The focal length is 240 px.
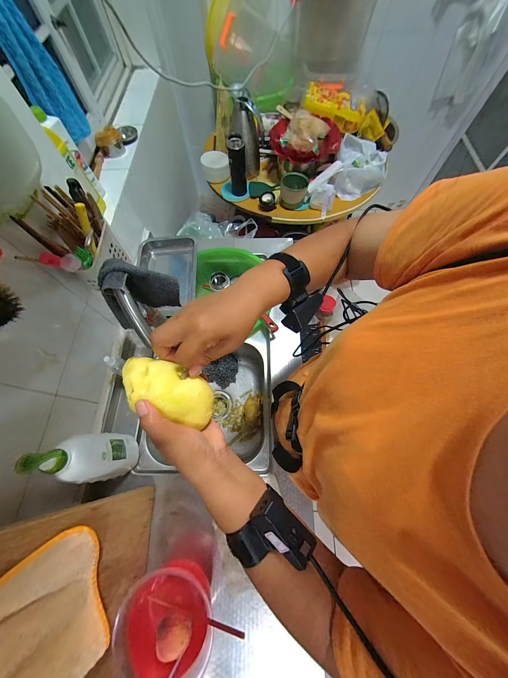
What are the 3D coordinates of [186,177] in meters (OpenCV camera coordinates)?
(-0.366, -0.870, 1.275)

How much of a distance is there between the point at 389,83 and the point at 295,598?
5.221ft

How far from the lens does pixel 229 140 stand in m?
0.767

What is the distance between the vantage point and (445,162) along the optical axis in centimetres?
132.3

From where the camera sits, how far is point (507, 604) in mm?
133

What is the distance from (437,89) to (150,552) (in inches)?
76.65

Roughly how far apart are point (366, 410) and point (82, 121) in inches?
36.18

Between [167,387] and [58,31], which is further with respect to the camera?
[58,31]

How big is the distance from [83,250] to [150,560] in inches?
26.53

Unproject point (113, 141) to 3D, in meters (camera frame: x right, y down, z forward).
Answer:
(-0.433, -0.606, 0.727)

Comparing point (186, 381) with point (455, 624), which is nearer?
point (455, 624)

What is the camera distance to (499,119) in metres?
1.067

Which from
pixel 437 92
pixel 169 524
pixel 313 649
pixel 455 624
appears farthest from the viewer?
pixel 437 92

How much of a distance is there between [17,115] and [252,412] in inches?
32.93

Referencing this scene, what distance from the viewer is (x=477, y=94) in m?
1.047

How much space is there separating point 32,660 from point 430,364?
1.877 ft

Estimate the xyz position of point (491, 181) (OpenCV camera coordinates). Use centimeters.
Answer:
(20.3, -13.5, 20.2)

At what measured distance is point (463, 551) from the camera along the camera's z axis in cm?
15.1

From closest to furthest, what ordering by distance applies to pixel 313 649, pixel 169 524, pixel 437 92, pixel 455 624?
1. pixel 455 624
2. pixel 313 649
3. pixel 169 524
4. pixel 437 92

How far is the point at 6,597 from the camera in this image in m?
0.288

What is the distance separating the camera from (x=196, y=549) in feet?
1.844

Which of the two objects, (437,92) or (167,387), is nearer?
(167,387)

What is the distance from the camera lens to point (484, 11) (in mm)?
839
